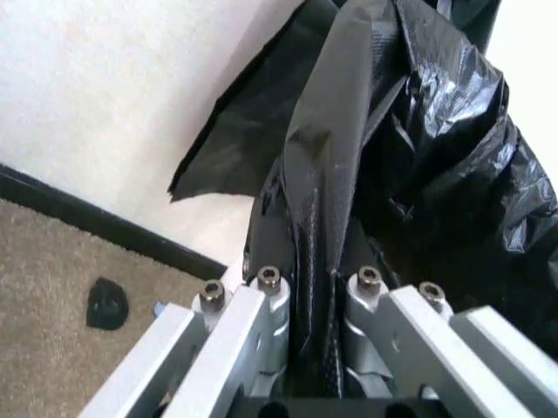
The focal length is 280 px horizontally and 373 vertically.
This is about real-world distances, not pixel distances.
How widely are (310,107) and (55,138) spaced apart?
362 mm

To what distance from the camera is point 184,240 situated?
508 millimetres

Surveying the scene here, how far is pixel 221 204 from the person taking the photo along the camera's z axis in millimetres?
460

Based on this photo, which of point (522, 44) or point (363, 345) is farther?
point (522, 44)

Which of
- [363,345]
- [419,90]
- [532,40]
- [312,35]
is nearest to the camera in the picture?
[363,345]

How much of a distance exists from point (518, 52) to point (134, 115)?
0.47 meters

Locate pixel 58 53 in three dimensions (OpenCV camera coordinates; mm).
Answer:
(-220, -119, 281)

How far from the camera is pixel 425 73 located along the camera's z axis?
14.4 cm

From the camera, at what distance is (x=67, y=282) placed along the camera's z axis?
42.3cm

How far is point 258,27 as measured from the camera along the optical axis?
0.969ft

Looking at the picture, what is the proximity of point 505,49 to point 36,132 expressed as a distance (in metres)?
0.56

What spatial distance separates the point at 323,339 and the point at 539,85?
45.9 centimetres

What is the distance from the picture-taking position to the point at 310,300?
9.6 centimetres

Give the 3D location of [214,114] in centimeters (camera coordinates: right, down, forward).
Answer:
(-6.1, -7.2, 27.9)

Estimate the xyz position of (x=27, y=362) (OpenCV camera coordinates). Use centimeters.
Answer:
(-32.7, 14.9, 36.6)

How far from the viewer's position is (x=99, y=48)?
284 mm

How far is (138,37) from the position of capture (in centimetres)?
28.3

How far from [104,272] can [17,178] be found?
15.5 cm

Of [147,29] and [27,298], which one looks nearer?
[147,29]

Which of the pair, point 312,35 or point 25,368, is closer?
point 312,35

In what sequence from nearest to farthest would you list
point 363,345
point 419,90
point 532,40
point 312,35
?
point 363,345, point 419,90, point 312,35, point 532,40

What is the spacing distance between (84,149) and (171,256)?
8.53 inches

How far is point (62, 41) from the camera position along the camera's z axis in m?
0.27
